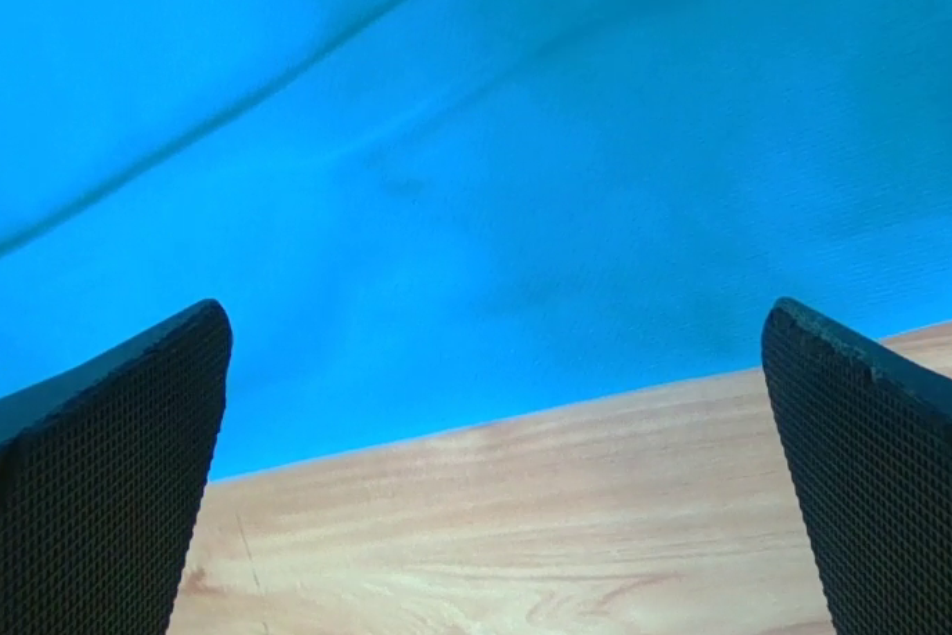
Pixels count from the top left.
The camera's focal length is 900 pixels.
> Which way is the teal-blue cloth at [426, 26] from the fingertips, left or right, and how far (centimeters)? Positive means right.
-1.8
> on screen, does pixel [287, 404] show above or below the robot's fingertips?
below
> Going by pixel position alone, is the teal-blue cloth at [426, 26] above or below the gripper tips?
above
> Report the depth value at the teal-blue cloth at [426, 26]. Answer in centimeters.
21.6
